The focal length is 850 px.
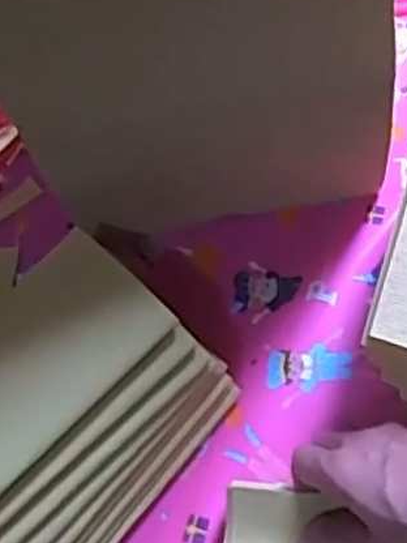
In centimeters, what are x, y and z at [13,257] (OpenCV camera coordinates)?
(-14.2, -1.2, 65.9)

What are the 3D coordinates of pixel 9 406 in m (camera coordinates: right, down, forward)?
(-0.111, 0.076, 0.519)

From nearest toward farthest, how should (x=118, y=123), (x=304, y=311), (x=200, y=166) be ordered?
(x=118, y=123)
(x=200, y=166)
(x=304, y=311)

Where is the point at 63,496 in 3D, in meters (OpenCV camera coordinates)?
(-0.079, 0.127, 0.521)

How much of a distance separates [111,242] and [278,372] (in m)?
0.156

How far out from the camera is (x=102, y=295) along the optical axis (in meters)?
0.533

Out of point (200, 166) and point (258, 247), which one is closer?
point (200, 166)

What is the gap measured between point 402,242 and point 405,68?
0.251m

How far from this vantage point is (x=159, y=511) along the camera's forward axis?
1.908ft

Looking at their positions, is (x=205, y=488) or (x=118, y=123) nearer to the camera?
(x=118, y=123)

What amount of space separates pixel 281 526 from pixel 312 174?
0.741ft

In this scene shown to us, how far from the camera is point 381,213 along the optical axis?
2.066 feet

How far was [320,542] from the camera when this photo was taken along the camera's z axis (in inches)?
20.06

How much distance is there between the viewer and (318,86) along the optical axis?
19.32 inches

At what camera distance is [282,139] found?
53.7 centimetres

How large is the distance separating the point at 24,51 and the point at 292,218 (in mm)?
265

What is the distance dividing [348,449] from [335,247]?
7.21 inches

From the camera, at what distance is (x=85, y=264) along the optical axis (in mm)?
553

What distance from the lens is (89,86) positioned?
46.7 centimetres

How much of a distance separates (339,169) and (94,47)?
0.211 metres

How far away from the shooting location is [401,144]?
654 mm

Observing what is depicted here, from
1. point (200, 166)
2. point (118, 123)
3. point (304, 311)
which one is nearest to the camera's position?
point (118, 123)
